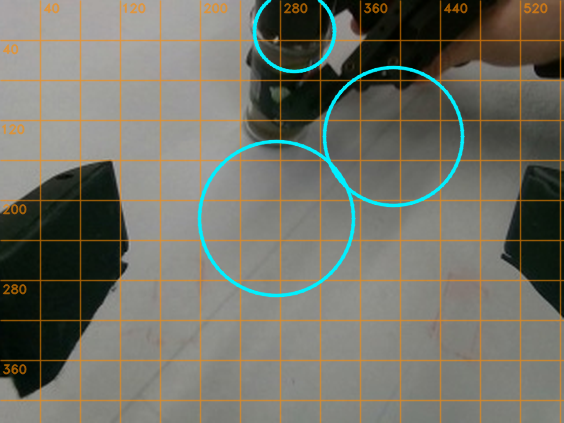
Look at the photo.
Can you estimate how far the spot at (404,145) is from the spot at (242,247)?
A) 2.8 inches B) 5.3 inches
B
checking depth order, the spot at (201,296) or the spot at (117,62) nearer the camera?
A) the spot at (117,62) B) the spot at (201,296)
B
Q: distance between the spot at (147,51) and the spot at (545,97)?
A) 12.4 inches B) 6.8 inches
A
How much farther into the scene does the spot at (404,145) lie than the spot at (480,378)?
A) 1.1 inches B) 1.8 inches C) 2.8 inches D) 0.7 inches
C
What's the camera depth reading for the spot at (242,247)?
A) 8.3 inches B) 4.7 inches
A
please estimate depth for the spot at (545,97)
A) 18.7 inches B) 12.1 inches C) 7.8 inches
B
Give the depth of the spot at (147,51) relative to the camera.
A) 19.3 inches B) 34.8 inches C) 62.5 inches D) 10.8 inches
D
